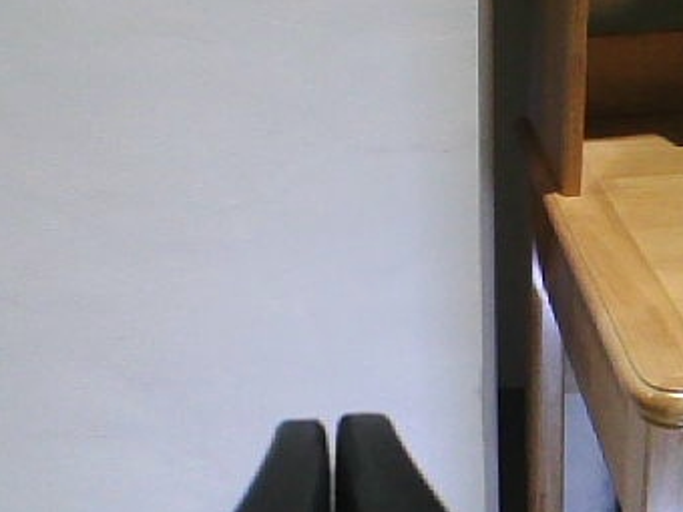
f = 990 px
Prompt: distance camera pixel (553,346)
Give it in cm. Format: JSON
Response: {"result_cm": 96.0}

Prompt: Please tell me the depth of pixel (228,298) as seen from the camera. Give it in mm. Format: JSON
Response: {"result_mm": 846}

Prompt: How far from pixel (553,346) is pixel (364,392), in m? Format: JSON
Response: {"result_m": 0.203}

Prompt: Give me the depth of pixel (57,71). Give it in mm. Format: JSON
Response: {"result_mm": 772}

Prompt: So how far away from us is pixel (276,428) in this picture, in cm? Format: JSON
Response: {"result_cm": 89.4}

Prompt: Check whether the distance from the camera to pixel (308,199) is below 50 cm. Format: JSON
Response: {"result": false}

